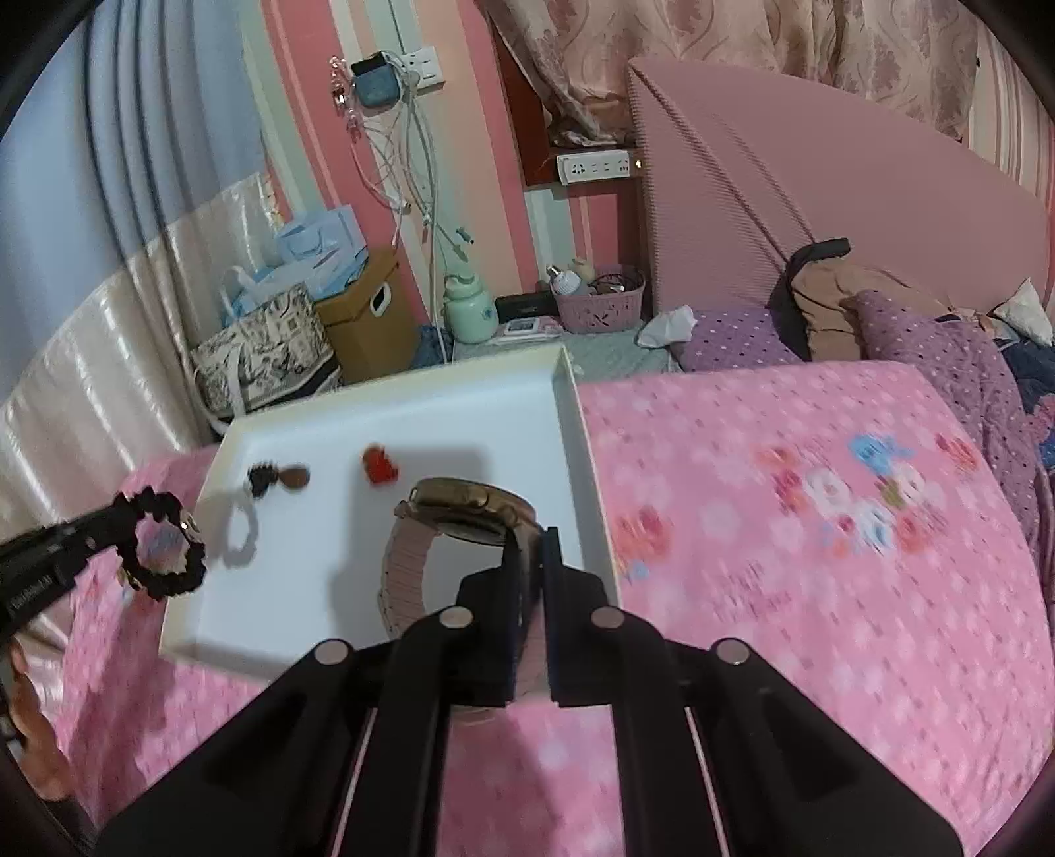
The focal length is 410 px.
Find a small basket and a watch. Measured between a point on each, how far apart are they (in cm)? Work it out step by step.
Small basket: at (584, 314), depth ≈ 82.7 cm
Watch: at (478, 513), depth ≈ 12.4 cm
Gap across the image ≈ 30.4 cm
Depth gap = 82.7 - 12.4 = 70.3 cm
Total distance = √(gap across the image² + depth gap²) = √(30.4² + 70.3²) = 76.6 cm
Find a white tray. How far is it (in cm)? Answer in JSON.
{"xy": [295, 563], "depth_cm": 25.0}
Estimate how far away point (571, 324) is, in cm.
85.8
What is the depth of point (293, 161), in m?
0.635
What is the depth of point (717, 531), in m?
0.213
